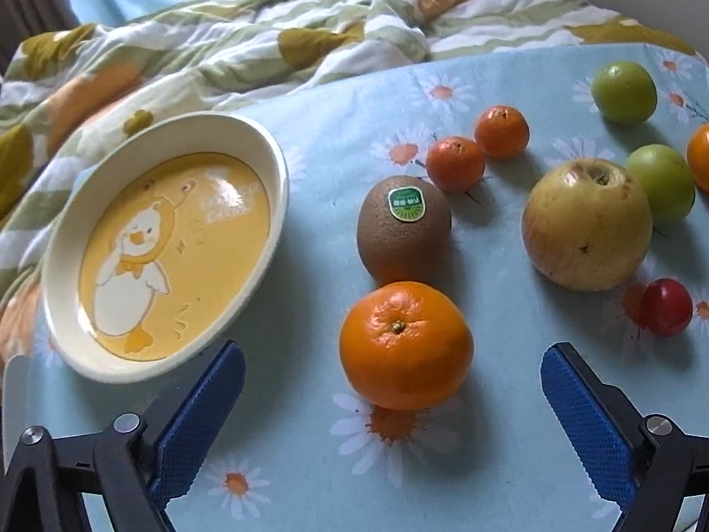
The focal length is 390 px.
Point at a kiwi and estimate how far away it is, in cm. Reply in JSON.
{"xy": [399, 240], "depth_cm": 18.8}
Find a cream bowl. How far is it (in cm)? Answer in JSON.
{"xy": [239, 138], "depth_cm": 24.8}
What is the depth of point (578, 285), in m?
0.18
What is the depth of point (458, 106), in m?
0.29
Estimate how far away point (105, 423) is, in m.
0.17
